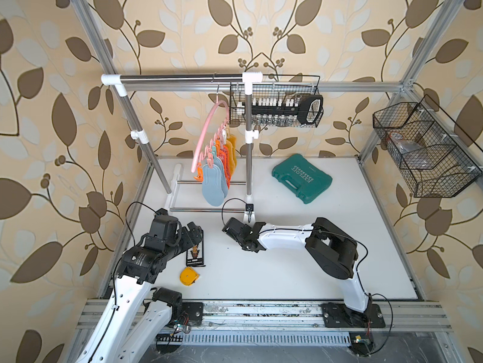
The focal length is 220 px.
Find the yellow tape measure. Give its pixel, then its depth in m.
(188, 276), 0.824 m
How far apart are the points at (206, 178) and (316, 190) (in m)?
0.54
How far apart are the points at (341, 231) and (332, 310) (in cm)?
38.3
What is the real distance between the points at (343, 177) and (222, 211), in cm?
71.4
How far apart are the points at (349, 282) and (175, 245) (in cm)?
44.6
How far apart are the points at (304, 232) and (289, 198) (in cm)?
51.3
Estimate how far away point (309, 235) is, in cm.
53.5
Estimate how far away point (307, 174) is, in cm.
108.1
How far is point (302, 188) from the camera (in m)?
1.04
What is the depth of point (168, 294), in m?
0.68
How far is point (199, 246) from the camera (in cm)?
89.5
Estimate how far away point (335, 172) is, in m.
1.21
